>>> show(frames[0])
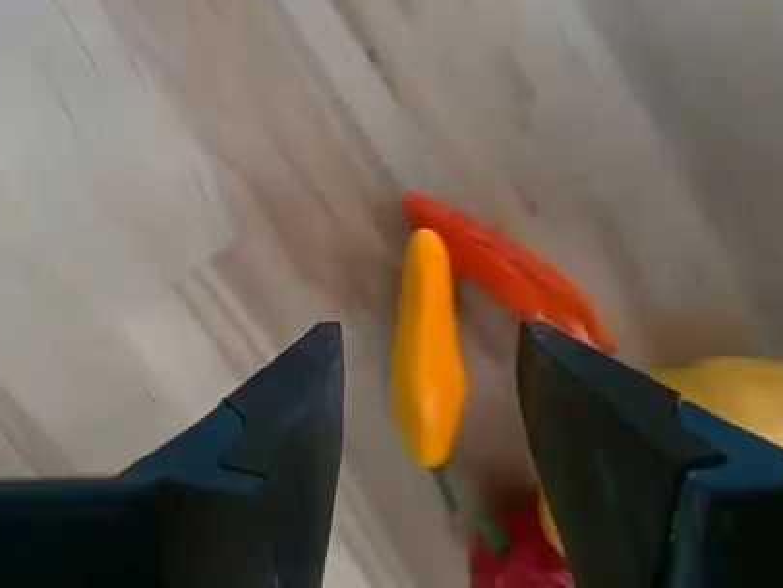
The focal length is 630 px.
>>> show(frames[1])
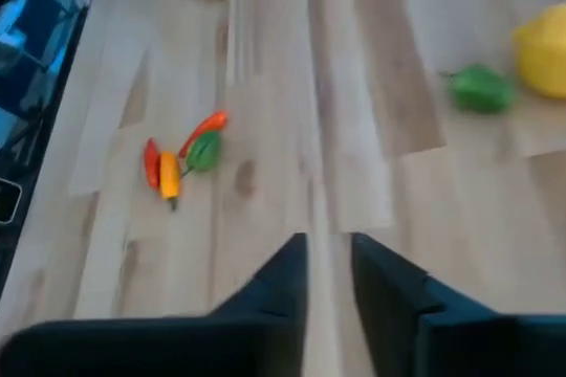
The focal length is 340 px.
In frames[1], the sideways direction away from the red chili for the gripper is right.
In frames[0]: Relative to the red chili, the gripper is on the left.
